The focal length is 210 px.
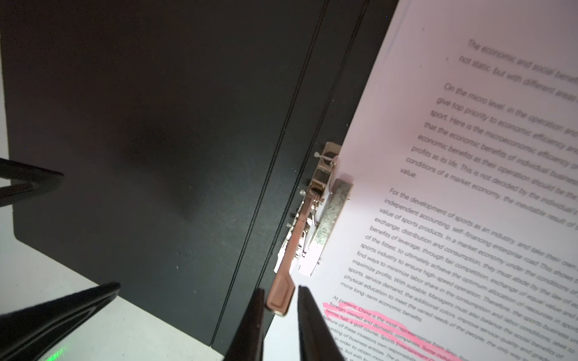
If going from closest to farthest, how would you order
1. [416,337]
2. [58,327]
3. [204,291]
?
1. [58,327]
2. [416,337]
3. [204,291]

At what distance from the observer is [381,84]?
0.116 m

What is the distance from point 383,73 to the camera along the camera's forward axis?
0.114 metres

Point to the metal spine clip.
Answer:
(327, 201)

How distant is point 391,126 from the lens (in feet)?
0.395

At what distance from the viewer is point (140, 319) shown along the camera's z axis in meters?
0.203

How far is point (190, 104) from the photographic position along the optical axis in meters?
0.137

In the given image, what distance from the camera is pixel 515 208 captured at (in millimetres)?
121

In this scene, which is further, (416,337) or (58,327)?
(416,337)

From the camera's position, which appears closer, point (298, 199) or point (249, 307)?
point (249, 307)

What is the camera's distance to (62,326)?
108mm

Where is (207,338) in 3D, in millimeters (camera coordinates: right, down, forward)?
(-77, 138, 192)

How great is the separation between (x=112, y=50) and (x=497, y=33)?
8.74 inches

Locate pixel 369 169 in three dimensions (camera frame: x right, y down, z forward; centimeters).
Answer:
(4.8, -0.6, 12.8)

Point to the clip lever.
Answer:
[298, 226]

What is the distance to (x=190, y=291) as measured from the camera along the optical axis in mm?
180

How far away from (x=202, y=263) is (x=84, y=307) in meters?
0.072

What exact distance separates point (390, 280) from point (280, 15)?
169 mm

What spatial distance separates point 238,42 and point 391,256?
15.8cm
